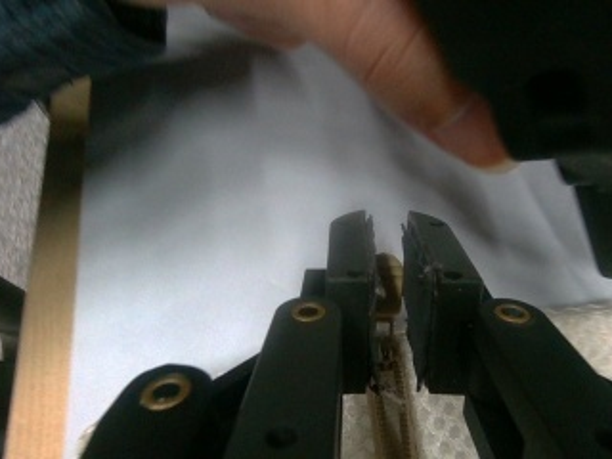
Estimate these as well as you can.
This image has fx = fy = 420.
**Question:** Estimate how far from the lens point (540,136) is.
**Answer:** Looks like 6.2 cm.

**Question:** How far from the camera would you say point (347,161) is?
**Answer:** About 13.9 cm.

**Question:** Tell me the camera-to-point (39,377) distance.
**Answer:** Approximately 13.3 cm.

